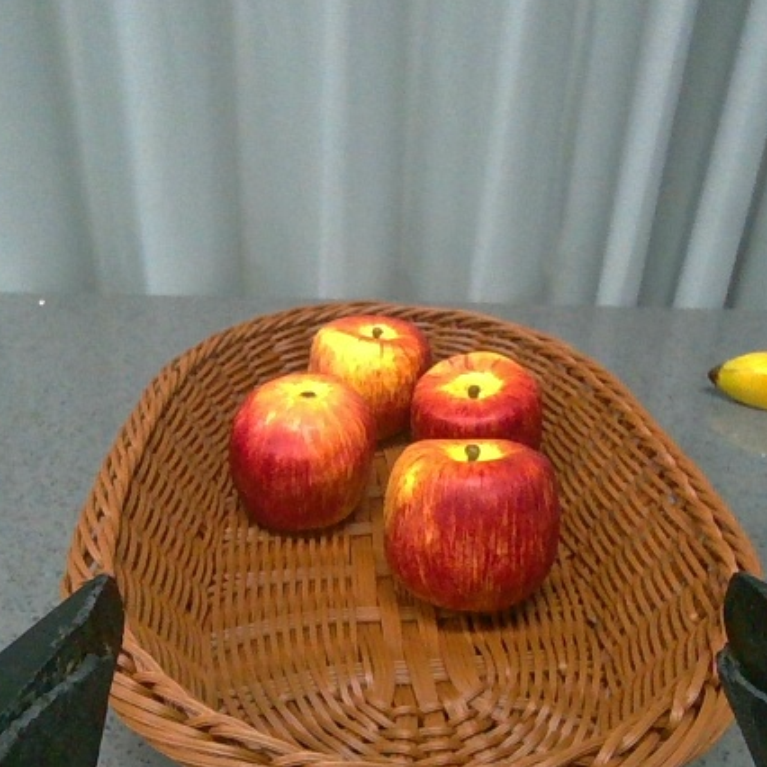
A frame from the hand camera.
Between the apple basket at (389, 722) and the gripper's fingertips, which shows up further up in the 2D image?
The gripper's fingertips.
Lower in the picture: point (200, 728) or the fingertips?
Point (200, 728).
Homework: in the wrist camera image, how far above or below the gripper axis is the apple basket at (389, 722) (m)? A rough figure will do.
Down 0.14 m.
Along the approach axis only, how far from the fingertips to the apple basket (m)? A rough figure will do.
0.09 m.
